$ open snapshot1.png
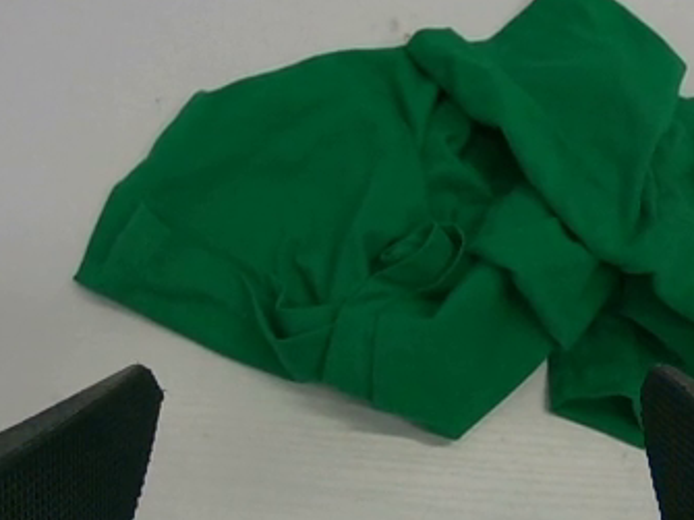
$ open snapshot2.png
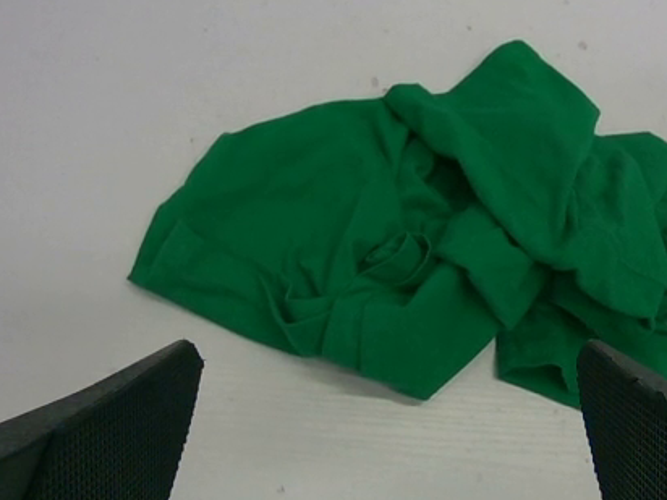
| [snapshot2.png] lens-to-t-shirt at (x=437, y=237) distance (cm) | 39 |
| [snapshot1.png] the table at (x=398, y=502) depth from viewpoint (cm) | 37 |
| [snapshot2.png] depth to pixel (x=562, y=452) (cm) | 38 |
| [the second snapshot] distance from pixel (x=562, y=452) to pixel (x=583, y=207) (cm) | 15 |
